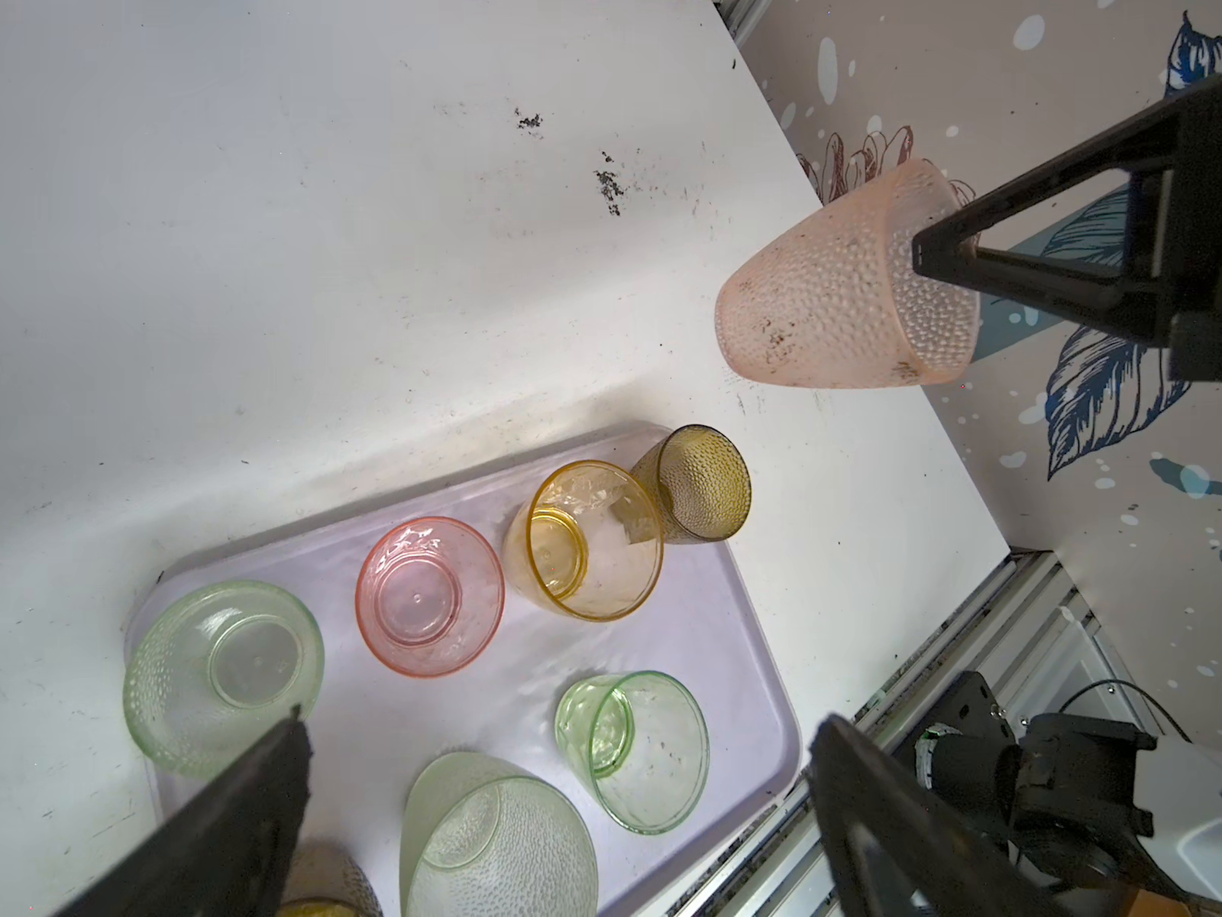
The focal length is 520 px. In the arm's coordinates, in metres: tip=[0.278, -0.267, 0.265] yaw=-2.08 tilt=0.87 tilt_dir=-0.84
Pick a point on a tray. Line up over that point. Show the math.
Tray: pixel (691, 635)
Where the gripper would land: (404, 678)
Offset right in the picture ≈ 0.209 m
Offset up in the picture ≈ 0.024 m
Picture right, in the arm's axes = (cos(yaw), sin(yaw)) = (cos(-2.08), sin(-2.08)) = (-0.487, -0.873)
Picture up, in the arm's axes = (-sin(yaw), cos(yaw)) = (0.873, -0.487)
Move = offset right × picture right + offset up × picture up = 0.209 × (-0.487, -0.873) + 0.024 × (0.873, -0.487) = (-0.081, -0.194) m
Target = tip + move = (0.278, -0.267) + (-0.081, -0.194) = (0.197, -0.461) m
Length of the move = √((-0.081)² + (-0.194)²) = 0.210 m
Lined up to begin with (within 0.02 m)? 0.210 ≥ 0.02, so no
